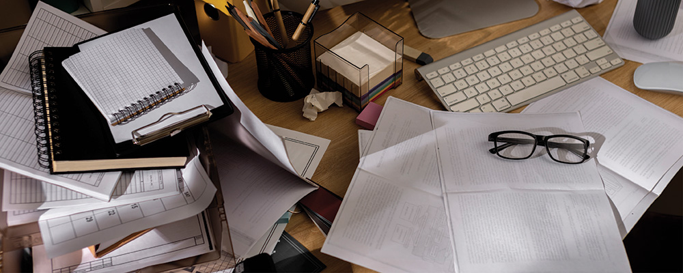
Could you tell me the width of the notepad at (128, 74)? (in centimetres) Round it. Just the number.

11

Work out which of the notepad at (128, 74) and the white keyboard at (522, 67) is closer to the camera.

notepad

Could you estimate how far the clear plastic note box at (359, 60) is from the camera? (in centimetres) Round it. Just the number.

87

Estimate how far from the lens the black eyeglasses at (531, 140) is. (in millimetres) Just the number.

834

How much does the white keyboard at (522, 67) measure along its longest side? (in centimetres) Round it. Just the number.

27

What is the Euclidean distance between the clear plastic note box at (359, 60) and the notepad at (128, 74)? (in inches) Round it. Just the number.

12

